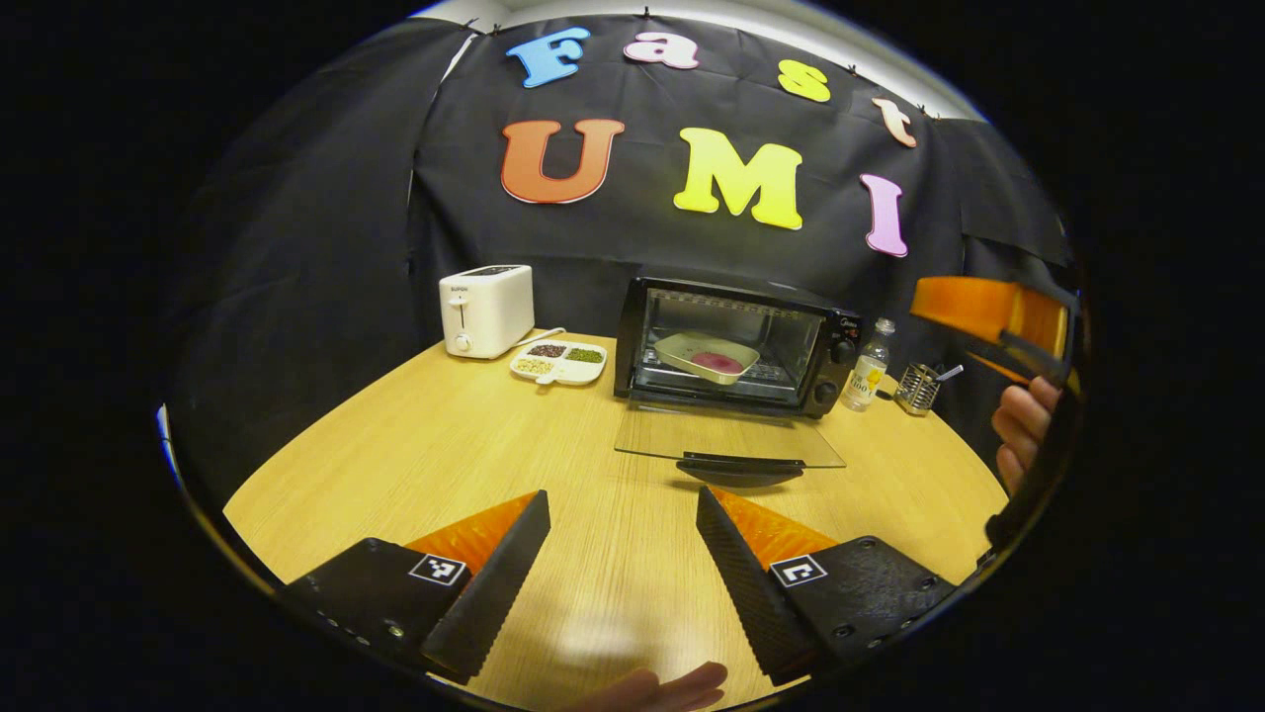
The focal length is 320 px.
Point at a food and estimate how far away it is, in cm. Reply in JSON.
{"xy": [709, 359], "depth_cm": 48.8}
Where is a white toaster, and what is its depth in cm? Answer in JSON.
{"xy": [485, 295], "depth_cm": 49.2}
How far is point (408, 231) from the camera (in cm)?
61.8
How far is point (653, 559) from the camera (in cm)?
22.7
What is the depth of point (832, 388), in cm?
41.2
